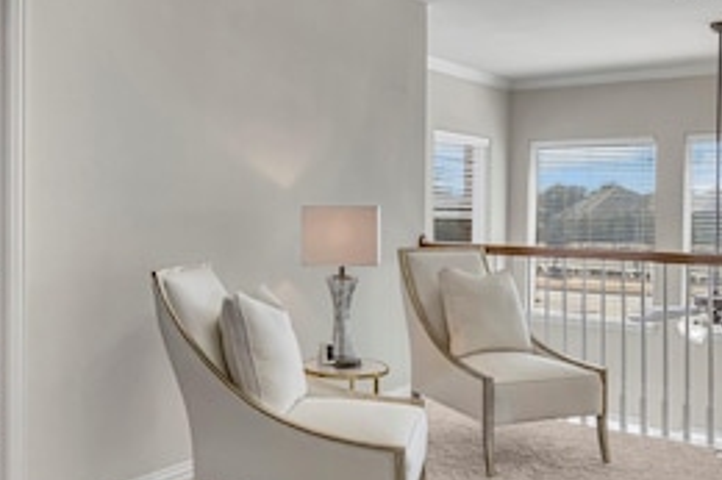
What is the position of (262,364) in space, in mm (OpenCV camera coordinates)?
(-352, 431, 2967)

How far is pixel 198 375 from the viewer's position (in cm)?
293

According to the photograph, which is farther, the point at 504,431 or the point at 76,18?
the point at 504,431

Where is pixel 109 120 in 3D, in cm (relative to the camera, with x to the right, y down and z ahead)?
(-100, -47, 329)

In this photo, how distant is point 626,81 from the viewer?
323 inches

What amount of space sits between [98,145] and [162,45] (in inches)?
22.5

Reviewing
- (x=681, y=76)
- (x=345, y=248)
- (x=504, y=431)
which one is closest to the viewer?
(x=345, y=248)

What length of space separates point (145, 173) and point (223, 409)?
1111 mm

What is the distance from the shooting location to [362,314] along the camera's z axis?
506 cm

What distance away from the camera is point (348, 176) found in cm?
485

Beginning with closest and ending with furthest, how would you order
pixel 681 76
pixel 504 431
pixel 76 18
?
pixel 76 18 < pixel 504 431 < pixel 681 76

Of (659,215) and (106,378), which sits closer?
(106,378)

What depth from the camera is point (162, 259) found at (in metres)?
3.59

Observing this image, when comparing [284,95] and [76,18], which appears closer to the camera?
[76,18]

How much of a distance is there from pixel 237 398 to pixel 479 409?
1.54 meters

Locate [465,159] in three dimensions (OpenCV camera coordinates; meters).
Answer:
(0.94, -0.77, 8.31)

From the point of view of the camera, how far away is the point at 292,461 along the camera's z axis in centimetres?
286

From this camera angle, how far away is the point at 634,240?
825 centimetres

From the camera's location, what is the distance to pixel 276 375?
3019 millimetres

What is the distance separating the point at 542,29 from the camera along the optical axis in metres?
6.33

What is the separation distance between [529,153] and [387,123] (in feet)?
12.6

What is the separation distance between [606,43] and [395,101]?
247 centimetres

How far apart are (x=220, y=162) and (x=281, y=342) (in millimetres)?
1146
